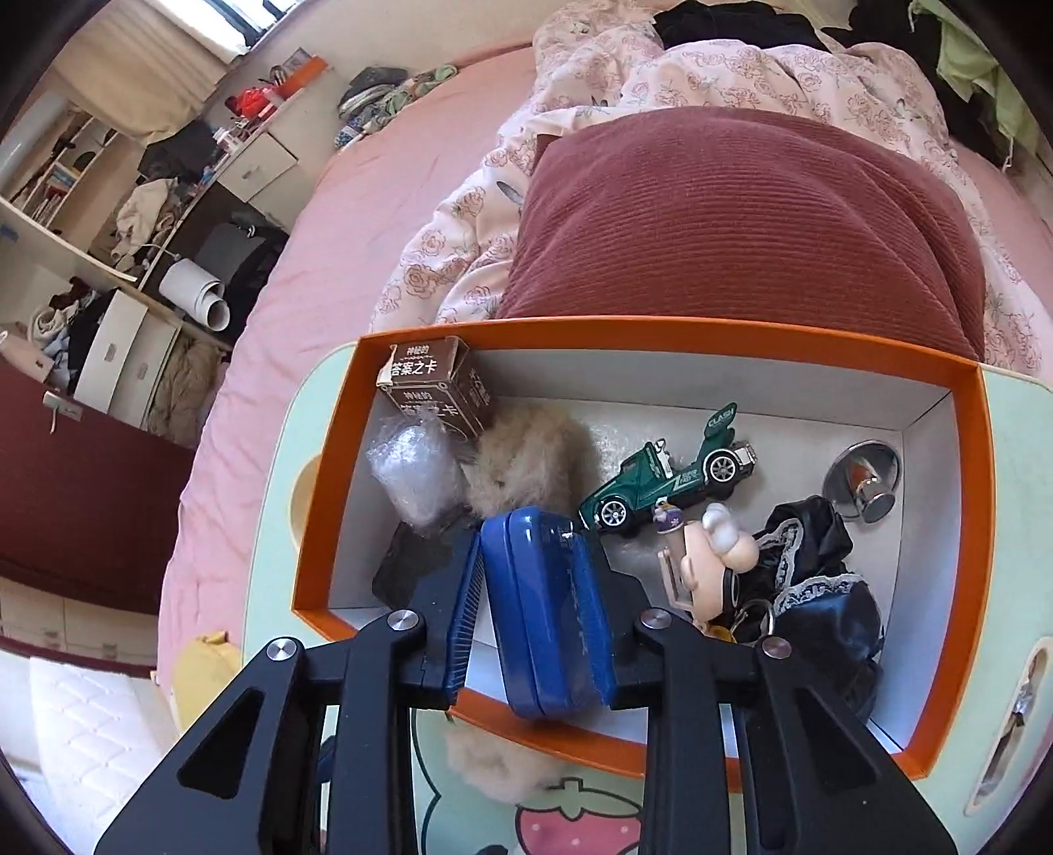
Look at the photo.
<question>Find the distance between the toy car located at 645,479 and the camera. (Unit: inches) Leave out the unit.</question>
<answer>5.4</answer>
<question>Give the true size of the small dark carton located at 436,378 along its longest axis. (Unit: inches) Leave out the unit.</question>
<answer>1.8</answer>
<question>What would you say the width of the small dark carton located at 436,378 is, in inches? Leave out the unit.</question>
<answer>1.2</answer>
